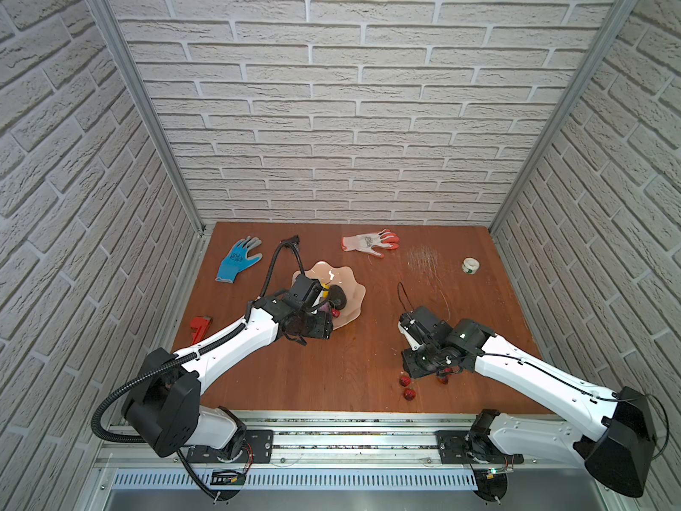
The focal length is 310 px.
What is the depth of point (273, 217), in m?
1.249
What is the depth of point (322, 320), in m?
0.757
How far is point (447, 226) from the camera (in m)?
1.290
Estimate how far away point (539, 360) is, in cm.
49.8
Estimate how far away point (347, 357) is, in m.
0.913
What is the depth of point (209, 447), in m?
0.603
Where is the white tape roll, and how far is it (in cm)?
(470, 265), 110.1 cm
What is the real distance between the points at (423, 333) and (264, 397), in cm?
48.0
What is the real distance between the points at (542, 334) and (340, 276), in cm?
68.3
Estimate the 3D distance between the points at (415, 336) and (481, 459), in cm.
36.8
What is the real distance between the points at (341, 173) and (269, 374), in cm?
70.3
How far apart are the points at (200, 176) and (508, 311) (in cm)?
115.3
